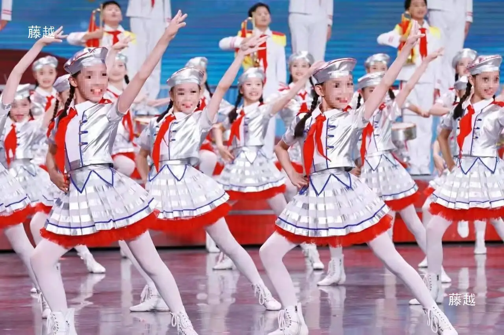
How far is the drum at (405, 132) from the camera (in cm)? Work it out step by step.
Opposite edges: (391, 132), (416, 132)
Physical span ≈ 20.4 cm
Apparent span = 416 − 391 = 25 px
Focal length ≈ 1890 px
Depth = focal length × physical span ÷ apparent span = 1890 × 20.4 ÷ 25 = 1542.2 cm
